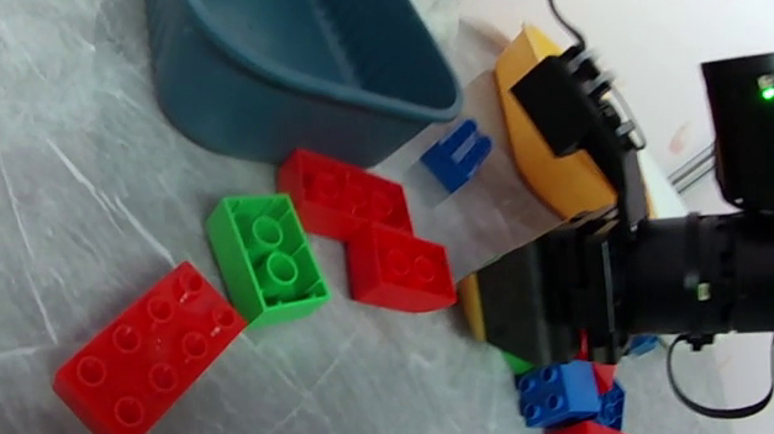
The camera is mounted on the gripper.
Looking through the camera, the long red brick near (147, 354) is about 153 mm away.
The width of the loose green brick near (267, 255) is 37 mm.
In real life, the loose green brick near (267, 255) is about 52 mm long.
